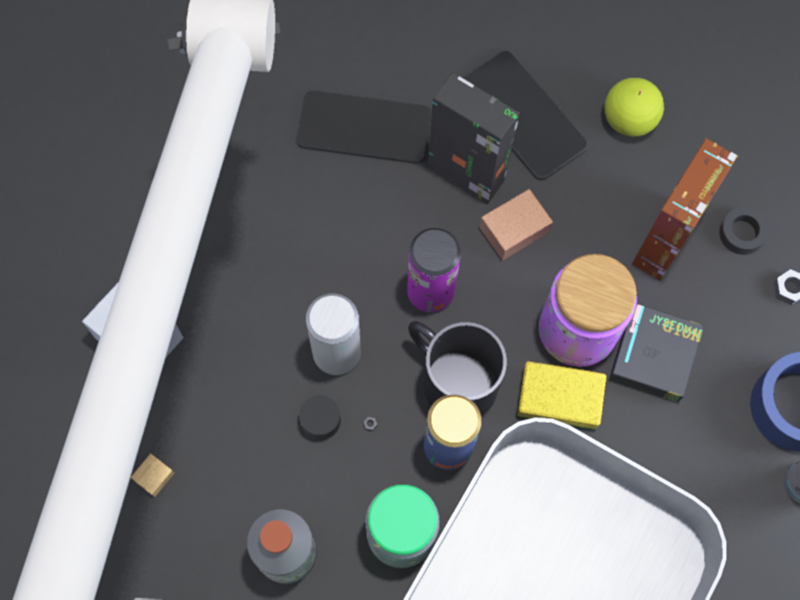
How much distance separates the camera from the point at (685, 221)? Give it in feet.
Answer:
about 4.2 feet
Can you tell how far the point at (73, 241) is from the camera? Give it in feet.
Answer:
about 4.7 feet
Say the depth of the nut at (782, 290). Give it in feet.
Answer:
about 4.6 feet
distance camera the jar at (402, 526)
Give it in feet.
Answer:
about 4.1 feet
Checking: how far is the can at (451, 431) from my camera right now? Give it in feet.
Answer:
about 4.1 feet
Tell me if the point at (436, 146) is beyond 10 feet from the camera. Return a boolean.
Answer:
false
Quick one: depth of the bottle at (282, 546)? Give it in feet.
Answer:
about 4.0 feet
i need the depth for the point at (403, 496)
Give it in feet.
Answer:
about 4.1 feet
